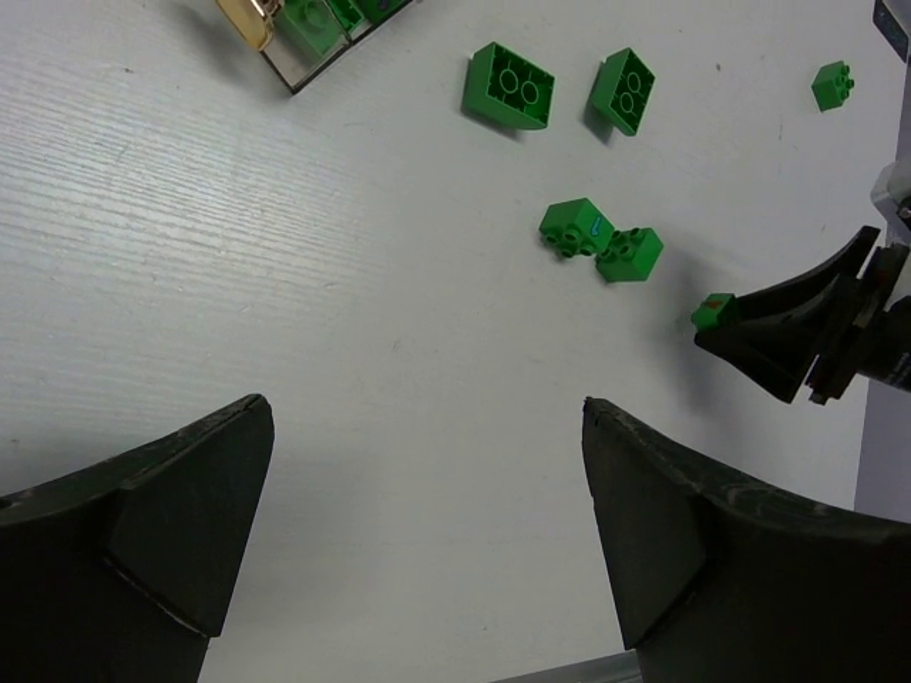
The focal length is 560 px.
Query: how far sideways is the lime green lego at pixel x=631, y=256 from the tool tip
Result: right: 127 mm
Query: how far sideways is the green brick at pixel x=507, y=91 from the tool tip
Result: right: 39 mm
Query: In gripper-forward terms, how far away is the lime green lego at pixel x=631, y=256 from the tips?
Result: 198 mm
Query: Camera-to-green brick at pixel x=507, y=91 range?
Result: 312 mm
